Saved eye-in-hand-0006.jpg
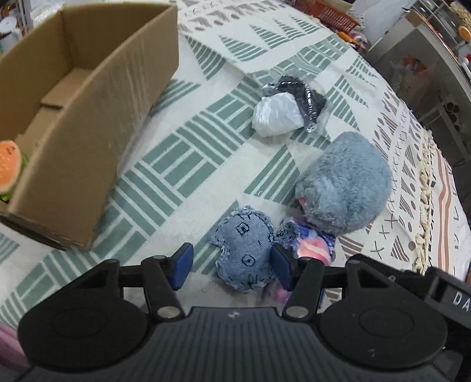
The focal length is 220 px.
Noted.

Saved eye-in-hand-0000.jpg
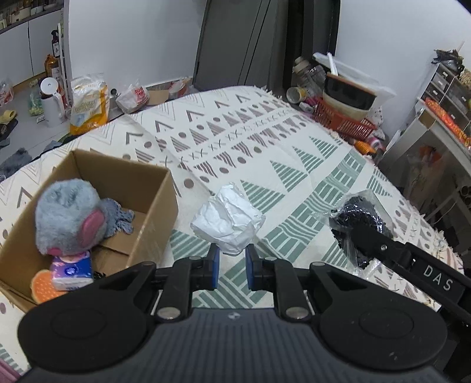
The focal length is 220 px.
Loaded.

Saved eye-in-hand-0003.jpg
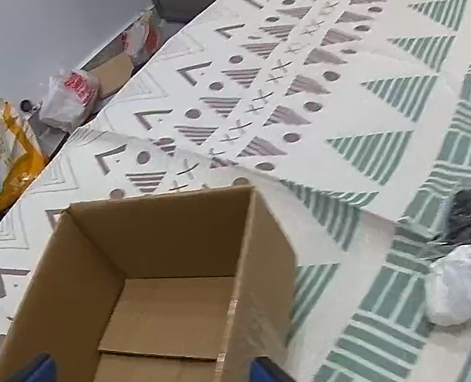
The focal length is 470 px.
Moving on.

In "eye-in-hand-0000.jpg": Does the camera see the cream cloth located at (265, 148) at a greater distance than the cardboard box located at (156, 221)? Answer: Yes
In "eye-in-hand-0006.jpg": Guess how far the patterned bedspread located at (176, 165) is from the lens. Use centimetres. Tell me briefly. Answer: About 18.0 cm from the camera.
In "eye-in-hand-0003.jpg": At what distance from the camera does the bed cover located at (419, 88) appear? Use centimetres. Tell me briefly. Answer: It's roughly 42.4 cm from the lens.
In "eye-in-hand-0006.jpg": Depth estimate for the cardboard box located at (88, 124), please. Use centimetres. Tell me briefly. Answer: 9.2 cm from the camera.
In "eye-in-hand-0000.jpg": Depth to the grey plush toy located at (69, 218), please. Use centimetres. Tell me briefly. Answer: Close to 17.8 cm.
